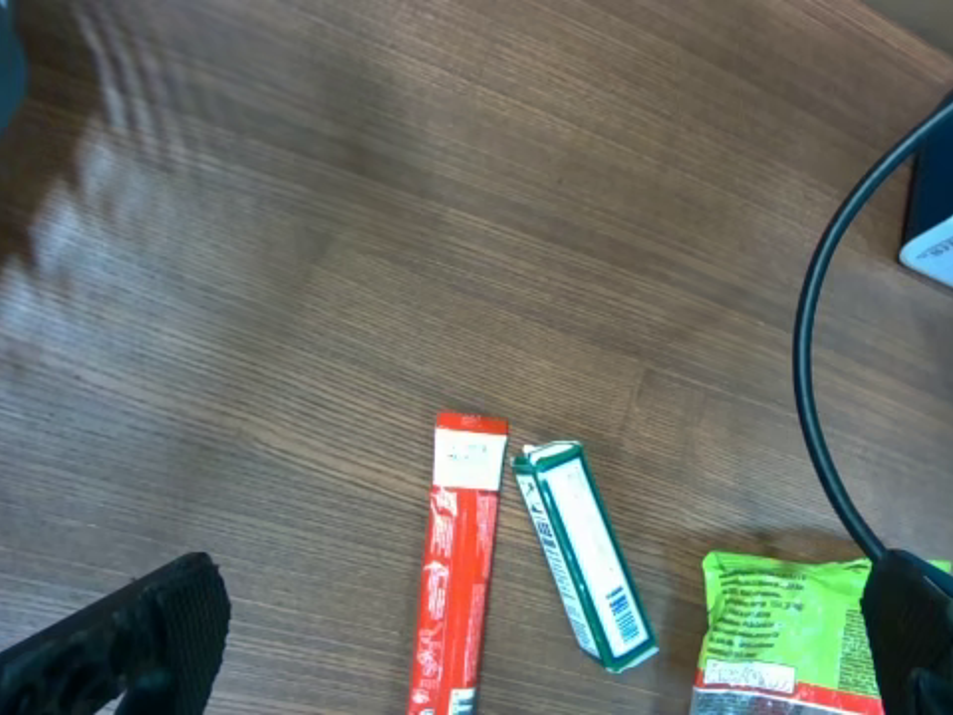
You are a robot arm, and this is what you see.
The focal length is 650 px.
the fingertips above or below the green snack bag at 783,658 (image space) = above
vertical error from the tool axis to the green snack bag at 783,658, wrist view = 19.0 cm down
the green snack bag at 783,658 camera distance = 30.5 cm
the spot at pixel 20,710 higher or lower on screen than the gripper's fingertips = lower
